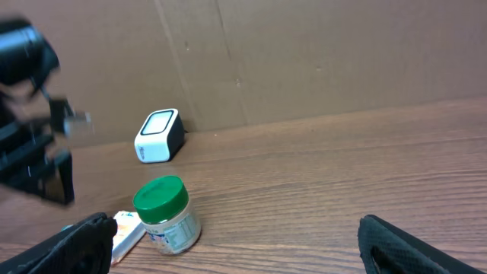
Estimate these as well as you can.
[request] How far ahead, along the approach direction, is the jar from the gripper fingers?
[reply] roughly 0.16 m
[request] Is the jar found on the right side of the jaws from the camera's view?
[reply] nope
